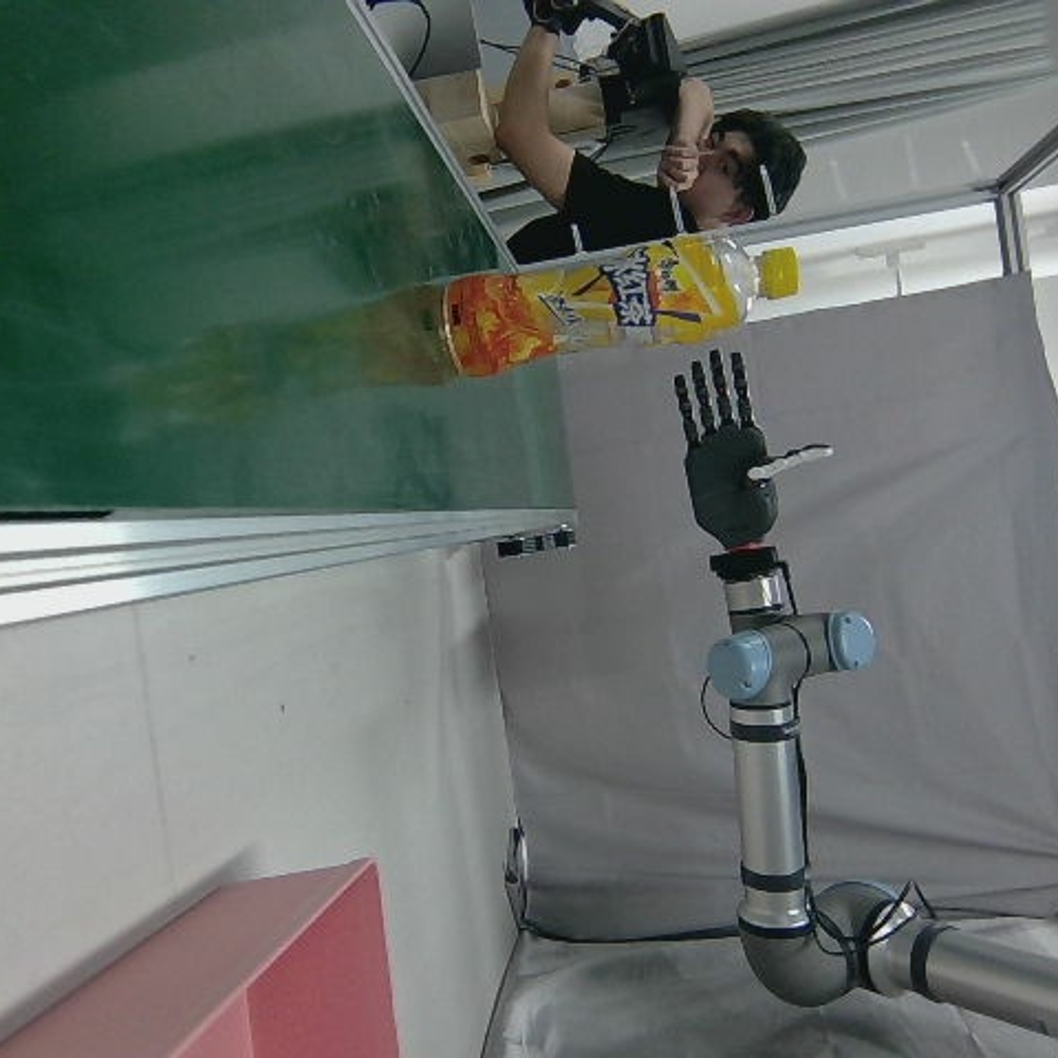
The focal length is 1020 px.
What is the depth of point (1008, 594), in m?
1.599
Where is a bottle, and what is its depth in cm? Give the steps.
Position in the image: (684, 287)
Edges: (613, 257), (629, 341)
Size in the image = √((629 − 613)² + (341 − 257)²) = 86 px
Actual size ≈ 5.5 cm
Distance = focal length × actual size / size in the image = 1020 × 5.5 / 86 = 65.2 cm
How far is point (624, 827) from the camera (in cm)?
174.3
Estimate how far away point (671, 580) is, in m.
1.703
